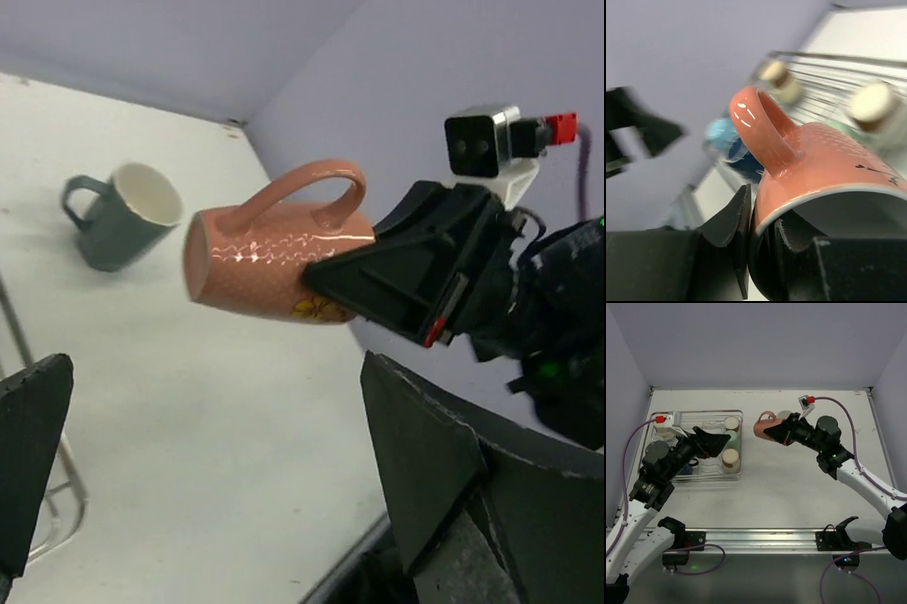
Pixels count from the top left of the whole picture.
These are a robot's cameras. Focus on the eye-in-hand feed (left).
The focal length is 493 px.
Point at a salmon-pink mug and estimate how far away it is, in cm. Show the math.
Position in the image: (277, 246)
Opposite edges: (185, 241), (372, 241)
Size in pixels = 372 − 185 = 187 px
Actual size ≈ 11.2 cm
Distance = focal length × actual size ÷ size in pixels = 493 × 11.2 ÷ 187 = 29.5 cm
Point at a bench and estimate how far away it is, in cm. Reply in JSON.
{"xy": [144, 441], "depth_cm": 48.2}
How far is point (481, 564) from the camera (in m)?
0.076
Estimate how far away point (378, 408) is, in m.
0.128
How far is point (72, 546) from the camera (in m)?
0.392
